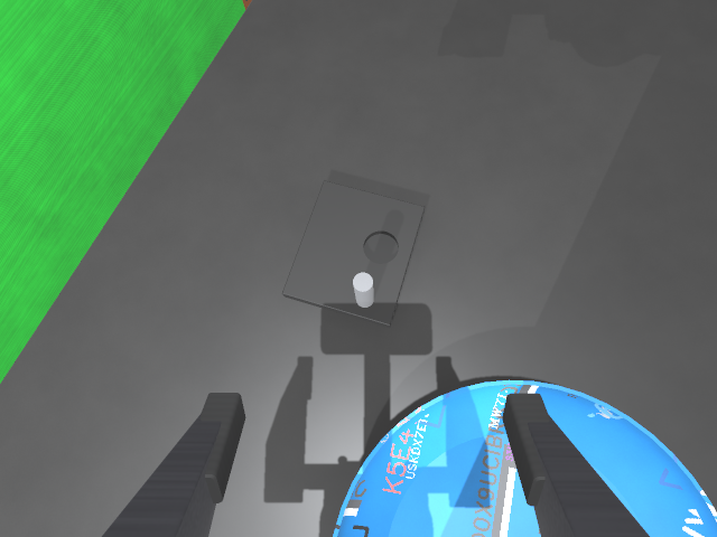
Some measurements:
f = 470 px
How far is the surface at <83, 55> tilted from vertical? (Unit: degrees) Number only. 0
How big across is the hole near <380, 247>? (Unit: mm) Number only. 23
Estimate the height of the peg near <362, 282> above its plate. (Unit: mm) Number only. 38
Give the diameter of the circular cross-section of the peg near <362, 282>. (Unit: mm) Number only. 11
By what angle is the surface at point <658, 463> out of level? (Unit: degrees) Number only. 48
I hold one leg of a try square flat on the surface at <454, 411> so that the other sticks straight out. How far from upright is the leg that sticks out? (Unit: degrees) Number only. 41
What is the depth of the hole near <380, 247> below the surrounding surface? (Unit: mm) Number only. 5
